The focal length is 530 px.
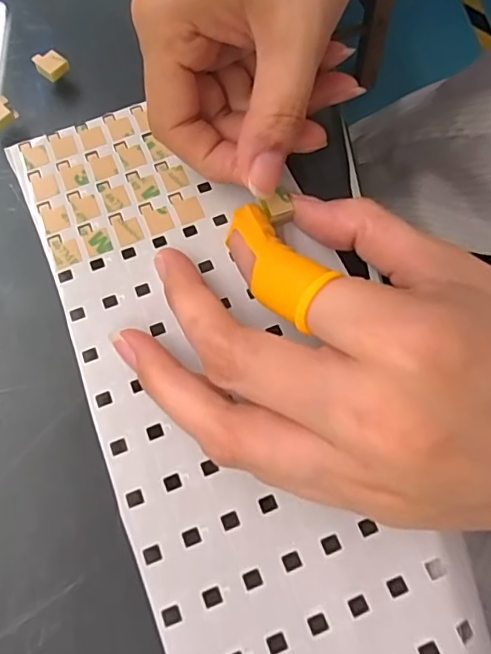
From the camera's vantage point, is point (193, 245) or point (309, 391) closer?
point (309, 391)

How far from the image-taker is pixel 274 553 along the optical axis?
0.173 meters

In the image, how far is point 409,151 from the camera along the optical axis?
382mm

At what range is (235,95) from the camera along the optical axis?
188 mm

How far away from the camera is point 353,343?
0.143 m

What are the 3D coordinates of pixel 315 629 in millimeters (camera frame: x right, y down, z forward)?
(14, 74, 171)

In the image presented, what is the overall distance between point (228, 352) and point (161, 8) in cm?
10.5

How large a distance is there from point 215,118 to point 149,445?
112 mm

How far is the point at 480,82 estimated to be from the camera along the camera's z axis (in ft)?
1.273

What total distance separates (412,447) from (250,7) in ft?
0.419

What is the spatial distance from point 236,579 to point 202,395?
51 millimetres

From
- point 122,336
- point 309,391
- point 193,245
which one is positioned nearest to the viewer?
point 309,391

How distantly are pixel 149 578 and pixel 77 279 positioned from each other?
90 mm

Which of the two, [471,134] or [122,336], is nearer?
[122,336]

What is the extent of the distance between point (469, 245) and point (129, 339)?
24.9 centimetres

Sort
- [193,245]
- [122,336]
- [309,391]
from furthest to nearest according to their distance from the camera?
1. [193,245]
2. [122,336]
3. [309,391]

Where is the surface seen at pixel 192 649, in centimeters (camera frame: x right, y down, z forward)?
(-1.8, 8.0, 16.5)

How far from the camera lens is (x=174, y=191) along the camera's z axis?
0.630ft

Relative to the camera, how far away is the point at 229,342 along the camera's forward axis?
0.490 feet

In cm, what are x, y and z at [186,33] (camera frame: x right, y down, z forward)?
(-1.8, -9.3, 14.8)

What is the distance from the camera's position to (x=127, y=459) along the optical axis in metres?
0.171

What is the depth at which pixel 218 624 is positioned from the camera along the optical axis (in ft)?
0.547
